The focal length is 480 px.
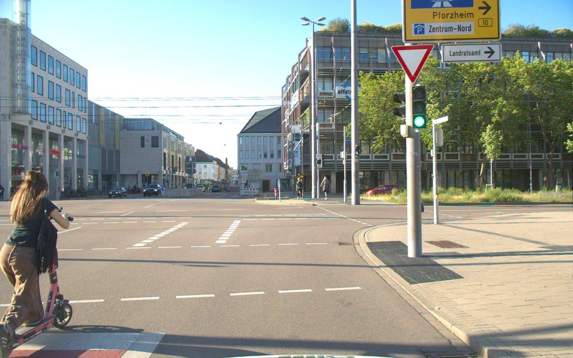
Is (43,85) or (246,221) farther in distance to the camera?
(43,85)

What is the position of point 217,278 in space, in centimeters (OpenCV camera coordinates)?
(-117, 154, 758)

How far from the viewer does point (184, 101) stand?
32162mm

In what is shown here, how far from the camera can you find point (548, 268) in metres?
7.88

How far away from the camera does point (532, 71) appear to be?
5479 cm

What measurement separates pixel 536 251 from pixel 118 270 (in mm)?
8095

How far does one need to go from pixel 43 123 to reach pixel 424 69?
228 ft

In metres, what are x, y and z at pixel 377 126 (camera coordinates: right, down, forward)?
(10.29, -5.65, 57.17)

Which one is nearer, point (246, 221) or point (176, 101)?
point (246, 221)

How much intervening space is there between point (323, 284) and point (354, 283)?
1.53 ft

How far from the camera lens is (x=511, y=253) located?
9604mm

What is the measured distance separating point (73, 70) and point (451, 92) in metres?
59.1

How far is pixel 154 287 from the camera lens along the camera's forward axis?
6939 millimetres

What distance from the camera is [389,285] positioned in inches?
284

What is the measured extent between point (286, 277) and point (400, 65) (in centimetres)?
474

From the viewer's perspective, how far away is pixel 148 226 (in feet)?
53.0

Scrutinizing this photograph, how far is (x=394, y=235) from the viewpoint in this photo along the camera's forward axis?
521 inches

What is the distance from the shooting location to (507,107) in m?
52.9

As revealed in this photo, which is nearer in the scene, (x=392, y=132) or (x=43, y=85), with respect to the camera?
(x=392, y=132)

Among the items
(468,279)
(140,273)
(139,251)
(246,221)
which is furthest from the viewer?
(246,221)

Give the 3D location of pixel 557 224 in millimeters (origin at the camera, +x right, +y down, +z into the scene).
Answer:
(8696, 1498, 15736)

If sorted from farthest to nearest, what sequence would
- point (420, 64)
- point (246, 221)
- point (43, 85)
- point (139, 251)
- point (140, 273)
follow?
point (43, 85), point (246, 221), point (139, 251), point (420, 64), point (140, 273)

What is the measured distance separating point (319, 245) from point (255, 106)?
83.4 feet
